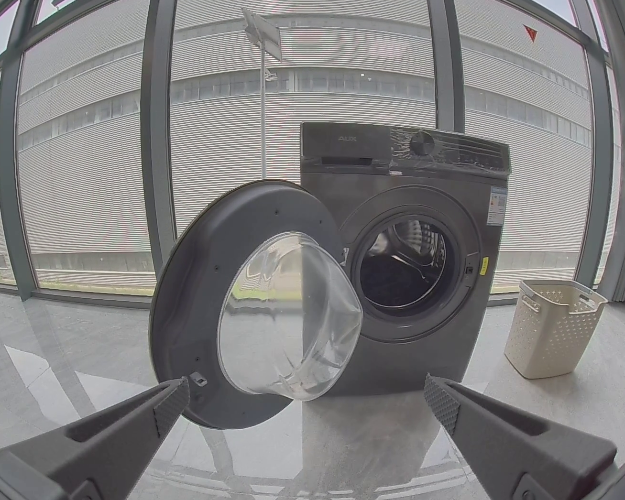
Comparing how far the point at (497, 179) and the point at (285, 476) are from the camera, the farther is the point at (497, 179).
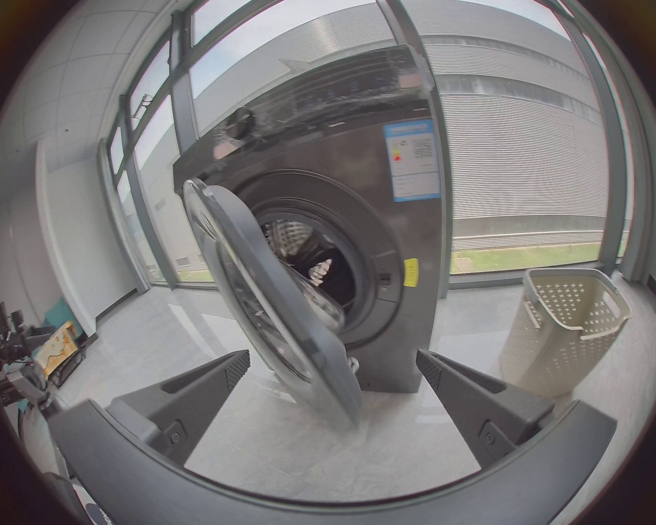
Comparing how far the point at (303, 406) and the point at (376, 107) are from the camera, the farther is the point at (303, 406).
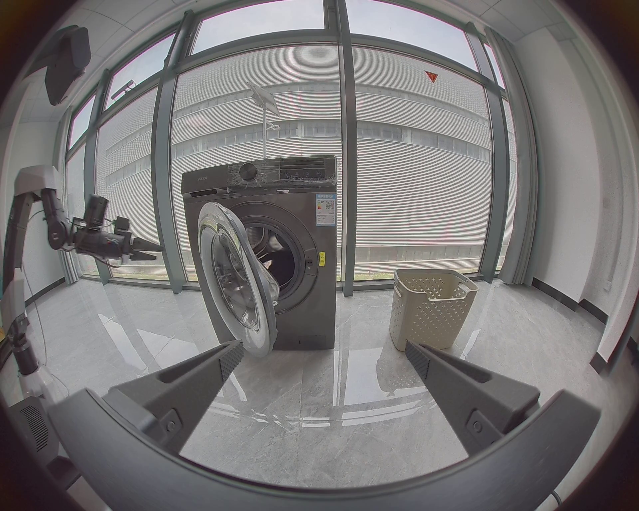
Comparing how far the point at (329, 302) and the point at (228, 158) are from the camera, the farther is the point at (228, 158).
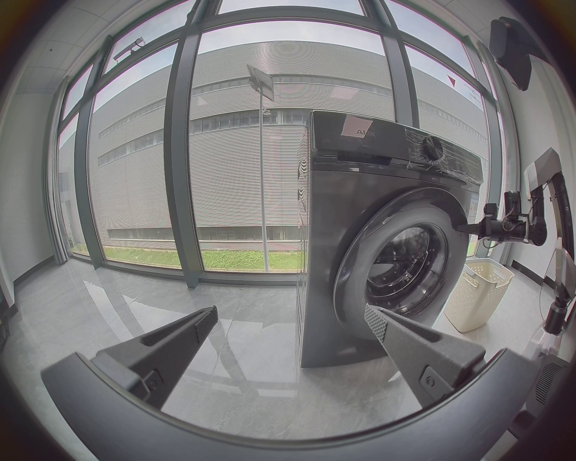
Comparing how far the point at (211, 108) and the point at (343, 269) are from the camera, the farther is the point at (211, 108).
